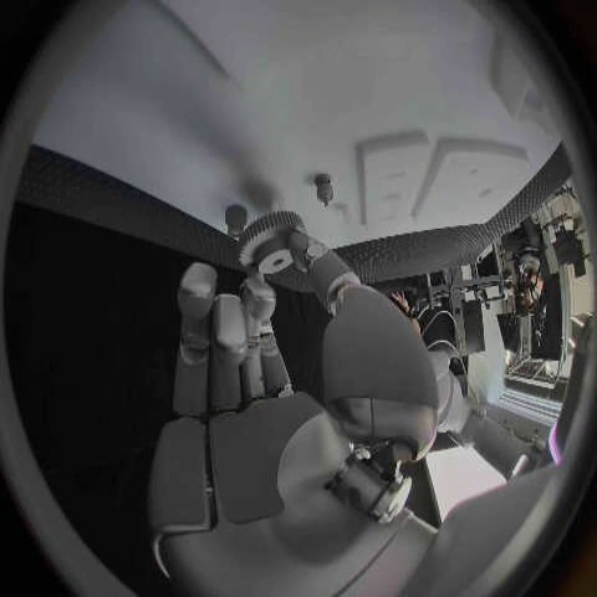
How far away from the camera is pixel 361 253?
1.006 ft

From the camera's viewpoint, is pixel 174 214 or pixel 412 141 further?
pixel 174 214

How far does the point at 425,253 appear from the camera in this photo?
303 mm

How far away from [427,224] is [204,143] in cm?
27.0

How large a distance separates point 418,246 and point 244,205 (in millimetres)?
321

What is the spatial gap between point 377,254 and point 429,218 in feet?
0.478

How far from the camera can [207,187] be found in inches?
4.64

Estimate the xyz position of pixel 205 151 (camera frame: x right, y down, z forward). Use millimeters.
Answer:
(-58, -78, 86)

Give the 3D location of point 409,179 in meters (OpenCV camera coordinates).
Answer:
(0.102, -0.083, 0.112)

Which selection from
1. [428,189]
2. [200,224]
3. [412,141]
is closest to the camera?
[412,141]

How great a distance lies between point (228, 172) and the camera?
4.25 inches

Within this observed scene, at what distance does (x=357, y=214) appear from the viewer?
0.579 feet

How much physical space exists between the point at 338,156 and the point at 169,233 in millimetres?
203

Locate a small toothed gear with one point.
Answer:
[277, 240]

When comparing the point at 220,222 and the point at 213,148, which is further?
the point at 220,222

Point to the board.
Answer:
[411,87]

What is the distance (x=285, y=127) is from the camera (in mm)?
81

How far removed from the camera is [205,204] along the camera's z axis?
13.9cm

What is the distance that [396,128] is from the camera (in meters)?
0.074
